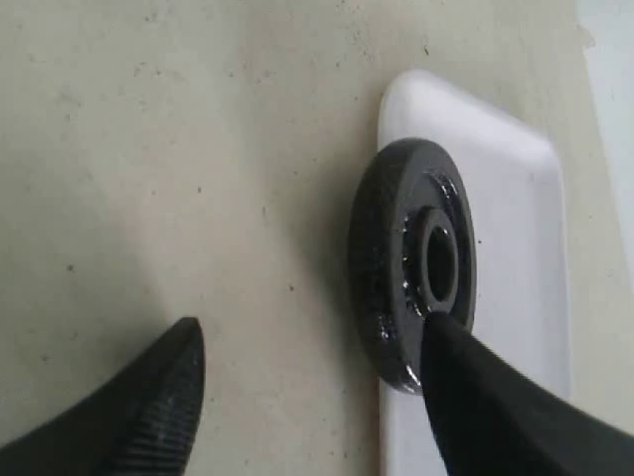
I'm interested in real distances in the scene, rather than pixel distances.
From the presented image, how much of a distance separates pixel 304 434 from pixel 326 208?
7.4 cm

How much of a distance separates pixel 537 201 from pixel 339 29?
7.87 inches

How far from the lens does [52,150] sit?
108 millimetres

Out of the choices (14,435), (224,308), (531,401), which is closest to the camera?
(531,401)

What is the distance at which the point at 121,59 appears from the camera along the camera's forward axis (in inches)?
4.71

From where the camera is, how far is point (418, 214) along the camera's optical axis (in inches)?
6.93

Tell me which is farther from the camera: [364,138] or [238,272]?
[364,138]

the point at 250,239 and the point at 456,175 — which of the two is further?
the point at 456,175

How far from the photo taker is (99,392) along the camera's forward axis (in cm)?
8.6

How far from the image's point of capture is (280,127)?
158 mm

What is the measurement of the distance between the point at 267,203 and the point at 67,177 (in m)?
0.059

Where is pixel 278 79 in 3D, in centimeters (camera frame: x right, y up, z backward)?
(-1.3, 5.2, -15.8)

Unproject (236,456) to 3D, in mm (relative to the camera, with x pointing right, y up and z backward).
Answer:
(-22, -60, -140)

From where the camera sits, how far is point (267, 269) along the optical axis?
0.151 m

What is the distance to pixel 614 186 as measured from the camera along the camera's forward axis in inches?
19.08

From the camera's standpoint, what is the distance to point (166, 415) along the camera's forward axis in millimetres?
94

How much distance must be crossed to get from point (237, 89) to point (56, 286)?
0.243 feet

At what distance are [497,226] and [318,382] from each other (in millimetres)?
157

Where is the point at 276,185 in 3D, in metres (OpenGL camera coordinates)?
(-0.013, 0.017, -0.155)

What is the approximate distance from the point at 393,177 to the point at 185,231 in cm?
6.8

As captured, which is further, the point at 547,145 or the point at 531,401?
the point at 547,145

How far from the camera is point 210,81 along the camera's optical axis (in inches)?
5.46

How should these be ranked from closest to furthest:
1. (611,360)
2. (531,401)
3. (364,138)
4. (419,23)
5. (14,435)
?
(531,401)
(14,435)
(364,138)
(419,23)
(611,360)
